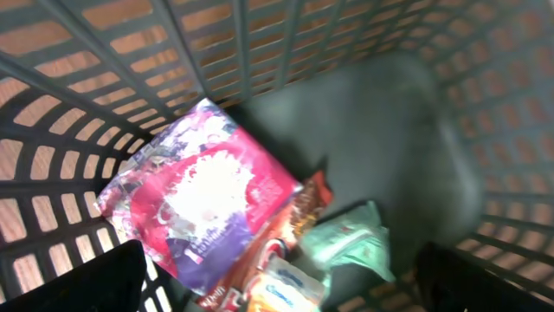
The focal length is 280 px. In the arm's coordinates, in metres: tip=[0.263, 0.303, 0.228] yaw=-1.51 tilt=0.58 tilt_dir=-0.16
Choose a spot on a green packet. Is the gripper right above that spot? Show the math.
Green packet: at (347, 241)
Spot straight below the gripper: (252, 214)
Gap right in the image ≈ 0.091 m
Gap up in the image ≈ -0.027 m
Image right, in the arm's axes = (cos(yaw), sin(yaw)) = (cos(-1.51), sin(-1.51)) = (0.061, -0.998)
Image up, in the arm's axes = (-sin(yaw), cos(yaw)) = (0.998, 0.061)
Move = gap right · image right + gap up · image up = 0.091 · (0.061, -0.998) + (-0.027) · (0.998, 0.061) = (-0.021, -0.092) m
Goal = tip + move = (0.263, 0.303) + (-0.021, -0.092) = (0.242, 0.211) m
Distance to move = √((-0.021)² + (-0.092)²) = 0.094 m
Lined up (within 0.02 m)? 0.094 ≥ 0.02, so no
